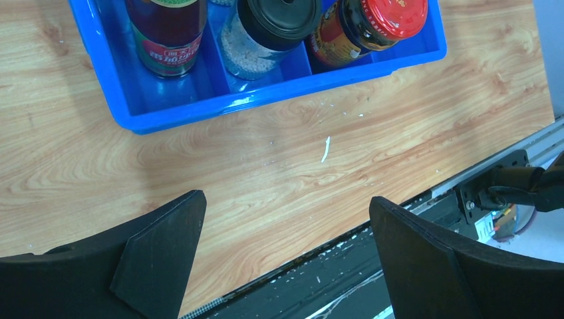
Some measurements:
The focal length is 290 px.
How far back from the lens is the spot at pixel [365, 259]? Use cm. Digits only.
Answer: 38.4
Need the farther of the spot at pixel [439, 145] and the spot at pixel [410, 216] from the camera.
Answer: spot at pixel [439, 145]
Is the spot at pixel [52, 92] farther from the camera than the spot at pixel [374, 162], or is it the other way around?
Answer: spot at pixel [374, 162]
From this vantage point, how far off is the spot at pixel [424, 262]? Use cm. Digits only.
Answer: 8.6
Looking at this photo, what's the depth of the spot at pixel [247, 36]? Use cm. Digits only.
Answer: 22.6
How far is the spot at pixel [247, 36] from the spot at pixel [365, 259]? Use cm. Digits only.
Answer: 31.0
